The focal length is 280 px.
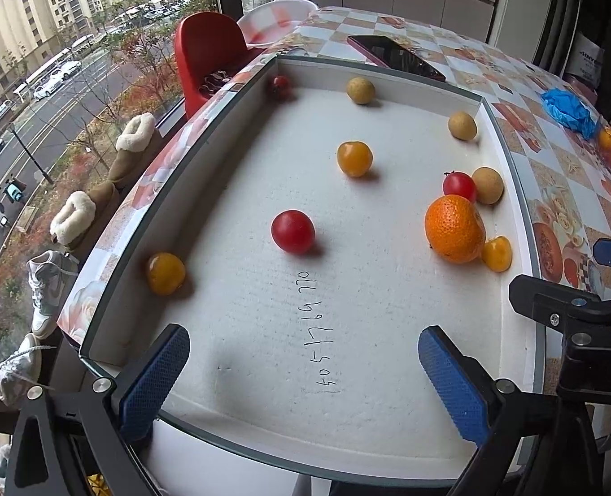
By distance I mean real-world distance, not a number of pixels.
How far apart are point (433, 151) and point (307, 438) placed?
21.6 cm

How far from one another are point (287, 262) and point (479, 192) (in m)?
0.14

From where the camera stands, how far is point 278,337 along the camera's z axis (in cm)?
12.9

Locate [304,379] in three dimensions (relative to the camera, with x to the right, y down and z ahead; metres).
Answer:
(0.000, 0.062, 0.119)

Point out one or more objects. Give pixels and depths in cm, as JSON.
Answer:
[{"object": "dark phone", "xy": [394, 56], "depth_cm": 29.4}, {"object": "shallow white tray", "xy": [390, 371], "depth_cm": 12.0}, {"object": "red chair", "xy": [208, 58], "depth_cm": 71.4}]

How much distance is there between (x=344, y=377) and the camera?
11.9 centimetres

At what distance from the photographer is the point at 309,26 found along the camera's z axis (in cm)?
37.3

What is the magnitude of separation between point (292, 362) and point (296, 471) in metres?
0.06

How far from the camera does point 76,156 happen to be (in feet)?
4.88

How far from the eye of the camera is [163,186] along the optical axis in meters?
0.14

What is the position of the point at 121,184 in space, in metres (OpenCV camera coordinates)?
(-0.554, -0.190, 0.685)

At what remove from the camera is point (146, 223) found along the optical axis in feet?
0.43

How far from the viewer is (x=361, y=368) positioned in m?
0.12

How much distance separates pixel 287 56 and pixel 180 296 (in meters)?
0.24

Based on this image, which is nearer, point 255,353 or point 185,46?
point 255,353

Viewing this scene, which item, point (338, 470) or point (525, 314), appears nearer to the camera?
point (338, 470)

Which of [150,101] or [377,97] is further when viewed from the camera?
[150,101]

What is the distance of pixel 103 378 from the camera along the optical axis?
0.208 feet
